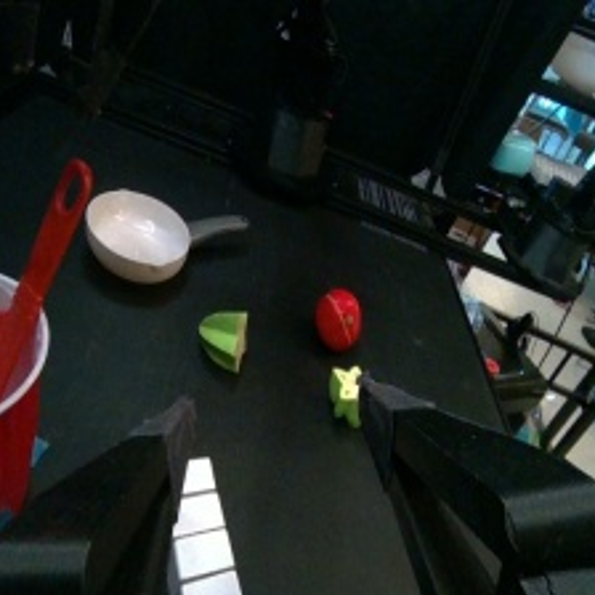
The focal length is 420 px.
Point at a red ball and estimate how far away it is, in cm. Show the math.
Pixel: (338, 312)
Edges: (317, 320), (359, 320)
Size in the image = 359 - 317 = 42 px
Real size ≈ 5.0 cm
Depth = focal length * real size / size in the image = 420 * 5.0 / 42 = 50.0 cm
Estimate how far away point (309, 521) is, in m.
0.370
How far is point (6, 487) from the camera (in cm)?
25.0
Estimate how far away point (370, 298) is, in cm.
61.1
